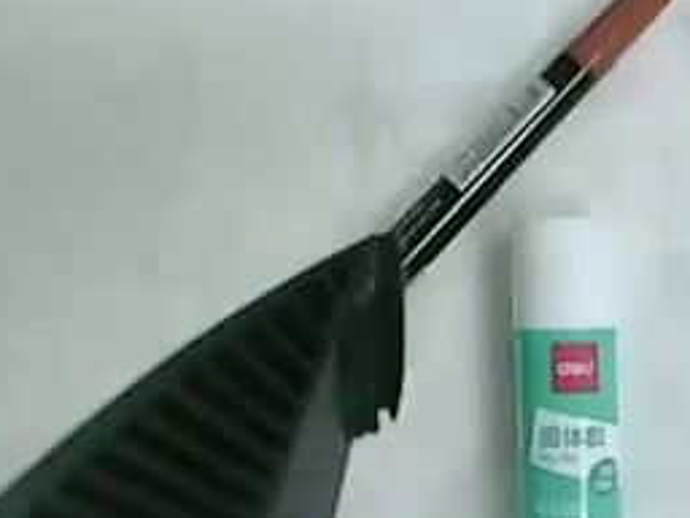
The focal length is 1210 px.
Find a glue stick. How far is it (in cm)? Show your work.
Pixel: (564, 257)
Endpoints: (518, 444), (618, 441)
Apparent size = √((618 - 518)² + (444 - 441)²) = 100 px
Actual size ≈ 1.9 cm
Depth = focal length · actual size / apparent size = 1210 · 1.9 / 100 = 23.0 cm
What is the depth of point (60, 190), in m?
0.257
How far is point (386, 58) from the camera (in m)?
0.257
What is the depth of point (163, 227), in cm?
25.4
